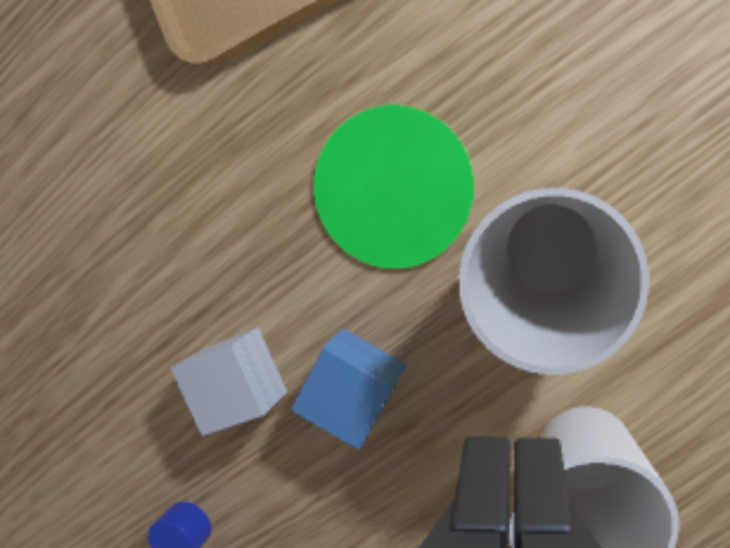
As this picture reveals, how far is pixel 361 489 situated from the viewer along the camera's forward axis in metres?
0.437

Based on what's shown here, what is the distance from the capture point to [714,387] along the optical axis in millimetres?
380

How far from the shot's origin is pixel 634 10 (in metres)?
0.357

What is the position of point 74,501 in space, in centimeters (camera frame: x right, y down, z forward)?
(-20.3, 15.7, 49.0)

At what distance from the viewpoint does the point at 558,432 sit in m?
0.364

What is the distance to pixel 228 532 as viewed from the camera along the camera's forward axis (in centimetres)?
46.4

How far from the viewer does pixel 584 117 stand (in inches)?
14.67

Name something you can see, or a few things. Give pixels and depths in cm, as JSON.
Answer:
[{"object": "coaster", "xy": [394, 186], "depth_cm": 39.7}, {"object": "cup", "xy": [553, 281], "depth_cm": 38.7}, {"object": "cylinder", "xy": [178, 532], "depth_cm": 43.8}, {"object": "cube", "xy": [349, 387], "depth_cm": 38.3}]

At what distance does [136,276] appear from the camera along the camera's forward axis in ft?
1.467

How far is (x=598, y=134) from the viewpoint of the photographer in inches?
14.66

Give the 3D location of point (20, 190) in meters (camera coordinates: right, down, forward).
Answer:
(-0.224, -0.047, 0.459)
